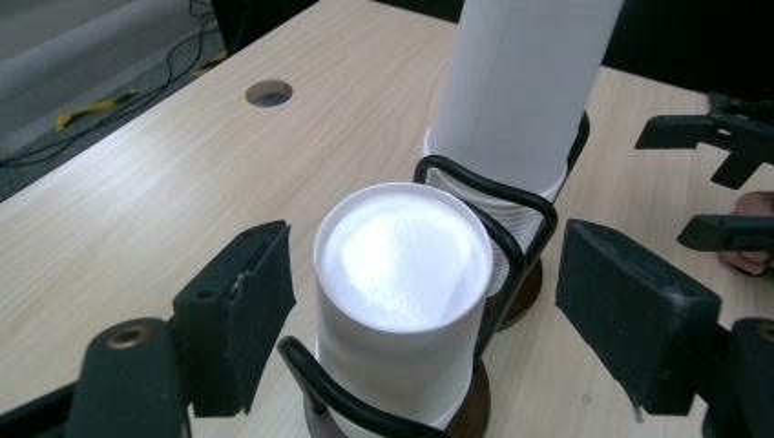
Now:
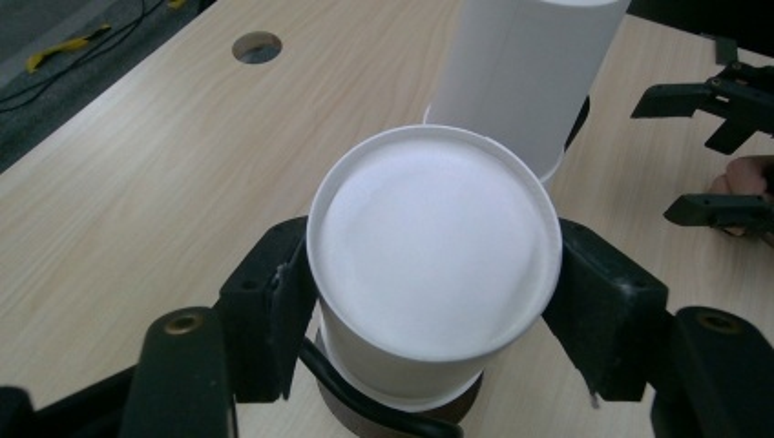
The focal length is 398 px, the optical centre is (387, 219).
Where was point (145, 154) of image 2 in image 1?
[151, 183]
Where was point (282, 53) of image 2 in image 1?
[292, 98]
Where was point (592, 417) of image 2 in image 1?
out of view
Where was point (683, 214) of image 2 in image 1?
[698, 237]
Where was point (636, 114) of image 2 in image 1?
[639, 145]
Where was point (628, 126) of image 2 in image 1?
[631, 167]
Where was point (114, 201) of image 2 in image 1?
[113, 227]
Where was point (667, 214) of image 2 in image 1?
[680, 238]
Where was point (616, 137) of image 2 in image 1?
[619, 178]
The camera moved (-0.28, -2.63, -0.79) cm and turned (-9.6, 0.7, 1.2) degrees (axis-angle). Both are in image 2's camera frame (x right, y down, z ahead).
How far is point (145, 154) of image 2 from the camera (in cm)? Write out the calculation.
In image 1: (151, 183)
Lens distortion: small
With the camera's turn undone = (151, 183) rotated by (9.6, -0.7, -1.2) degrees = (136, 119)
Shift in y = 119 − 154 = -35 px
Pixels from centre = 119 − 219 = -100 px
Depth = (focal length × move down − pixels from centre × move ahead) / shift = (398 × (-2.63) − (-100) × (-0.79)) / (-35) = (-1046.74 − 79) / (-35) = -1125.74 / (-35) = 32.2 cm
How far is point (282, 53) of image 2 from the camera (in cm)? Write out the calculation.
In image 1: (292, 98)
Lens distortion: small
With the camera's turn undone = (292, 98) rotated by (9.6, -0.7, -1.2) degrees = (277, 22)
Shift in y = 22 − 53 = -31 px
Pixels from centre = 22 − 219 = -197 px
Depth = (focal length × move down − pixels from centre × move ahead) / shift = (398 × (-2.63) − (-197) × (-0.79)) / (-31) = (-1046.74 − 155.63) / (-31) = -1202.37 / (-31) = 38.8 cm
